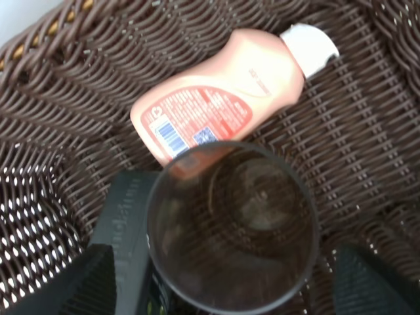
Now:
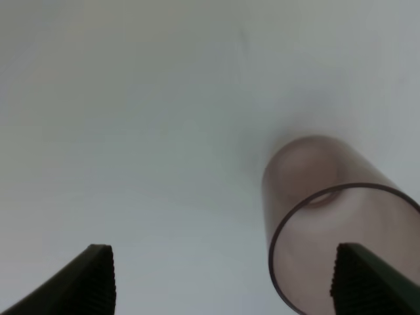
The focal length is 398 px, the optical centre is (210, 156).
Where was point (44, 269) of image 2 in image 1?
out of view
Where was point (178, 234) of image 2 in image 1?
out of view
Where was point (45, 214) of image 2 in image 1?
out of view
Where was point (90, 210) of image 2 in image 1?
out of view
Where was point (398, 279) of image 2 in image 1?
on the gripper
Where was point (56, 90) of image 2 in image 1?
out of view
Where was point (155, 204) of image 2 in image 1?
out of view
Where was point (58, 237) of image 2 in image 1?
out of view
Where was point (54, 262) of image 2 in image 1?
out of view
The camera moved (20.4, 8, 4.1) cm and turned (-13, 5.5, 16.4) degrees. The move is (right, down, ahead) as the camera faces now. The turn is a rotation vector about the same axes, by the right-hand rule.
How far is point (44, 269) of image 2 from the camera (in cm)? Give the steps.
In image 1: out of view, so can't triangulate
Estimated depth ≈ 28.7 cm
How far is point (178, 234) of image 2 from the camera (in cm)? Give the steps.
In image 1: out of view, so can't triangulate
Estimated depth ≈ 27.5 cm
